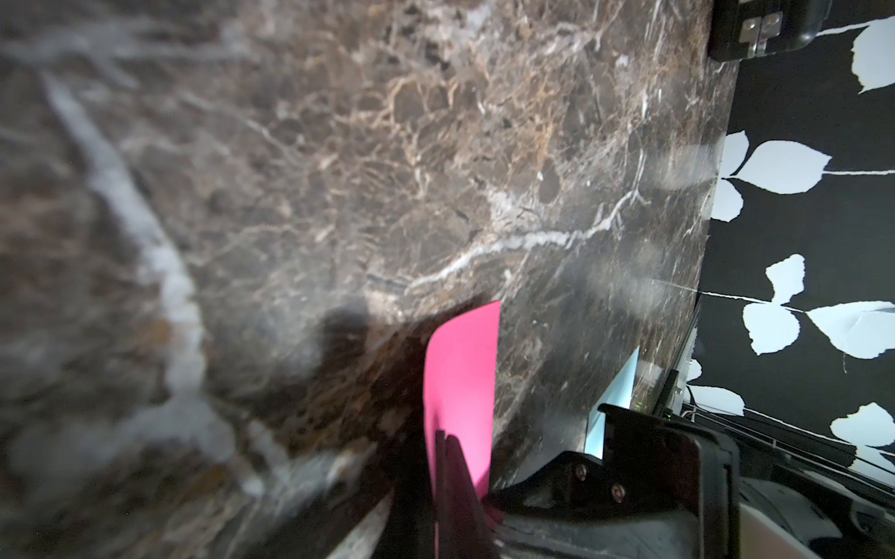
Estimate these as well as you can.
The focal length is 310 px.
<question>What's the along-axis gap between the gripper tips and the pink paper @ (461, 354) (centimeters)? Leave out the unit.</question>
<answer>1.3</answer>
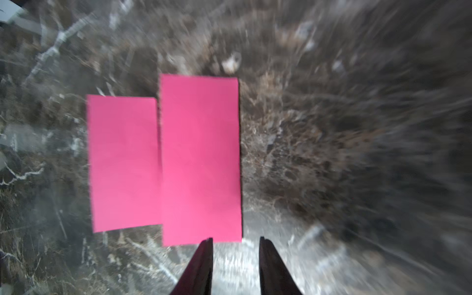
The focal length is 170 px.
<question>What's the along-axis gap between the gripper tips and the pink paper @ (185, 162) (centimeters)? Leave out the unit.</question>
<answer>5.3</answer>
